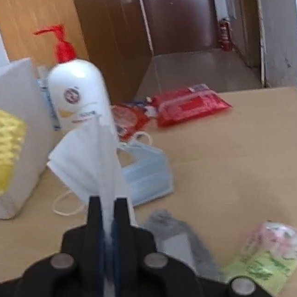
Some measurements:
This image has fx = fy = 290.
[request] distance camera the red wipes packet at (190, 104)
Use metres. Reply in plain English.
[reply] The distance from the camera to the red wipes packet at (190, 104) is 0.457 m.
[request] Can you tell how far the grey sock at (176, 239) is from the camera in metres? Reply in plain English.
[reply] The depth of the grey sock at (176, 239) is 0.243 m.
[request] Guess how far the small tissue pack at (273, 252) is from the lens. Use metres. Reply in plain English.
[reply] The depth of the small tissue pack at (273, 252) is 0.197 m.
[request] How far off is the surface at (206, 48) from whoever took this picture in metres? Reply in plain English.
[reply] The camera sees the surface at (206, 48) at a depth of 3.947 m.
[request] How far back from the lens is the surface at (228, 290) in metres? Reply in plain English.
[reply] The surface at (228, 290) has a depth from the camera of 0.066 m.
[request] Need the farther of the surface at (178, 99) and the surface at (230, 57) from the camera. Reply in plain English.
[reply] Looking at the surface at (178, 99) and the surface at (230, 57), the one further back is the surface at (230, 57).
